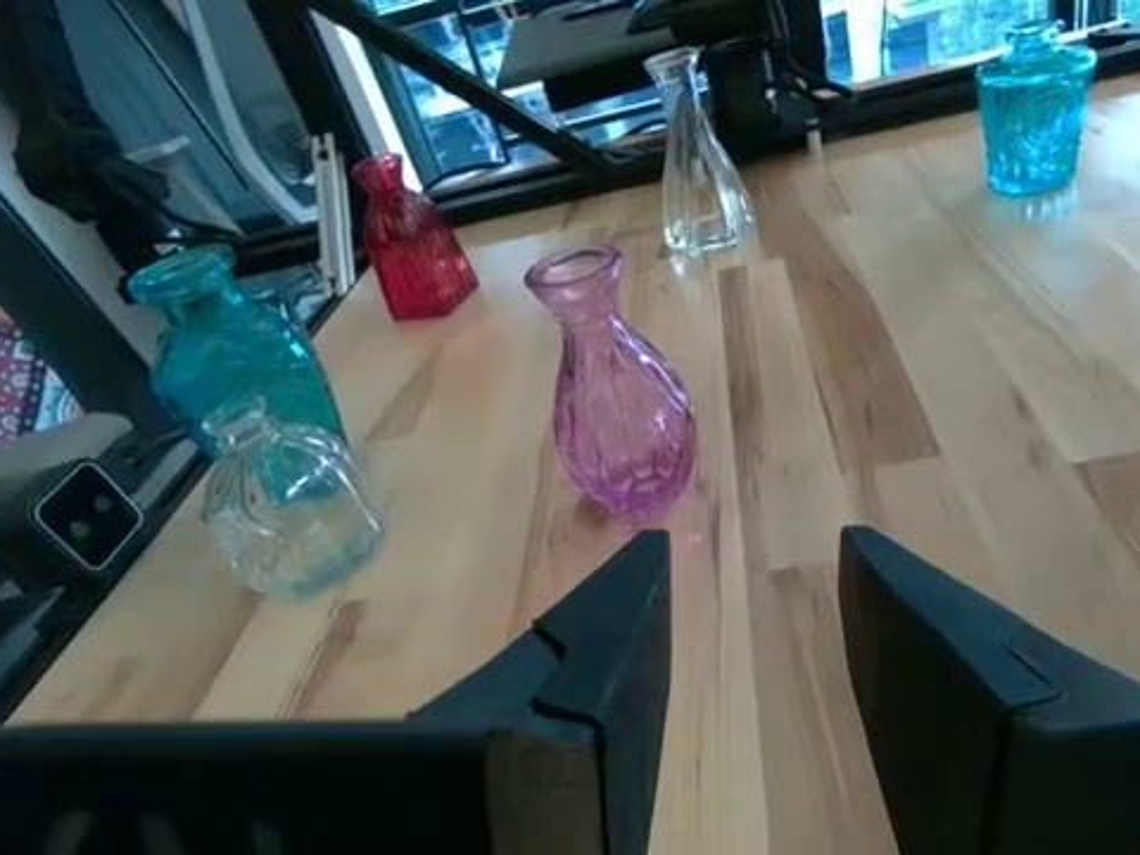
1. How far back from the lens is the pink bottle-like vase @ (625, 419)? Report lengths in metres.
0.307m.
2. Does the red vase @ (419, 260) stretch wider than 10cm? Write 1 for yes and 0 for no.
0
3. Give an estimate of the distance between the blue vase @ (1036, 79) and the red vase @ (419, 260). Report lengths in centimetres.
42.8cm.
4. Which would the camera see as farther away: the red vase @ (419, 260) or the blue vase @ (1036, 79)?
The red vase.
